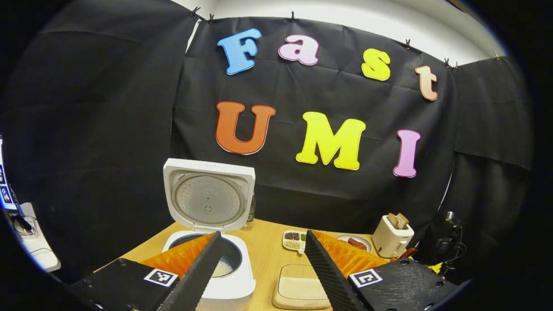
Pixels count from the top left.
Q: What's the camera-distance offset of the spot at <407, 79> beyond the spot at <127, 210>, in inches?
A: The spot at <407, 79> is farther by 3.8 in.
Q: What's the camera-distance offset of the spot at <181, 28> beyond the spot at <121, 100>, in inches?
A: The spot at <181, 28> is farther by 5.0 in.
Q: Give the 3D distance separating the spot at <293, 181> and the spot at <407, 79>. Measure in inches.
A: Straight line: 36.0 in.
